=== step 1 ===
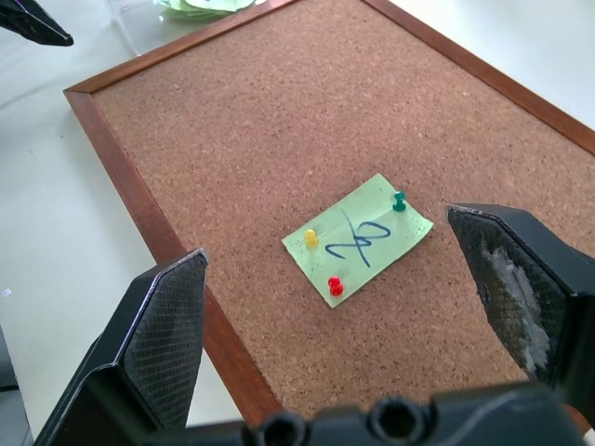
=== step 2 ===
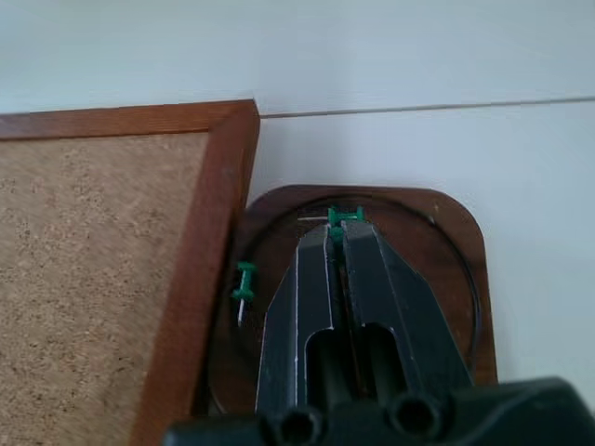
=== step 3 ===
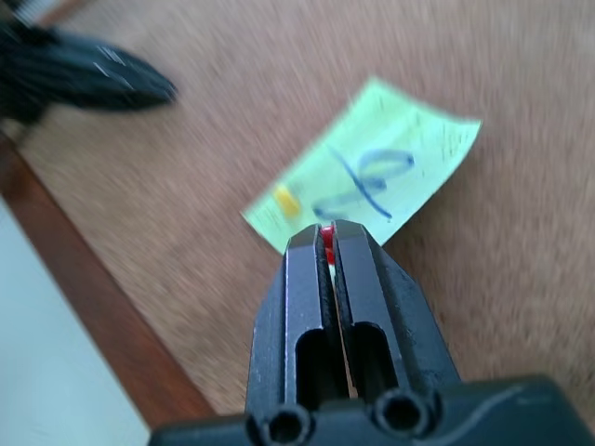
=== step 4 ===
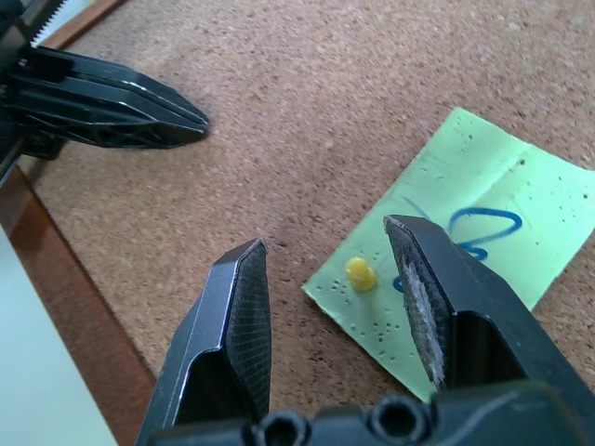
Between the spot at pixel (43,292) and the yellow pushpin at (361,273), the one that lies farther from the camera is the spot at pixel (43,292).
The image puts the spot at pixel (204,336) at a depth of 7 cm.
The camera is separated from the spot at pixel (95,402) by 11 cm.
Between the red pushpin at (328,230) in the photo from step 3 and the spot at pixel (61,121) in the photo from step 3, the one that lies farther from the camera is the spot at pixel (61,121) in the photo from step 3.
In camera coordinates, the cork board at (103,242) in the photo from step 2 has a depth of 14 cm.
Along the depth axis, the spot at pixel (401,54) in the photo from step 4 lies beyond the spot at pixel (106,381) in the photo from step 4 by 3 cm.
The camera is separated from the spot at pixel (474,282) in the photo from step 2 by 13 cm.
